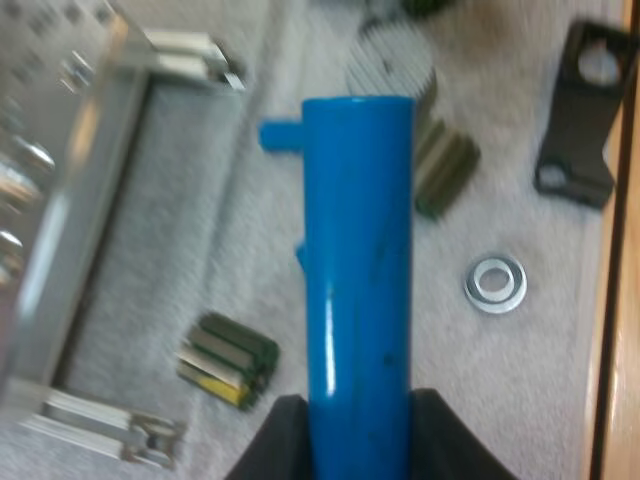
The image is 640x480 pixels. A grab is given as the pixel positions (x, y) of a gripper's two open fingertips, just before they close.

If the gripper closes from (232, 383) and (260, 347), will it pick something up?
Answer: No

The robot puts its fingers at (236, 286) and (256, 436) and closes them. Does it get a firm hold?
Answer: Yes

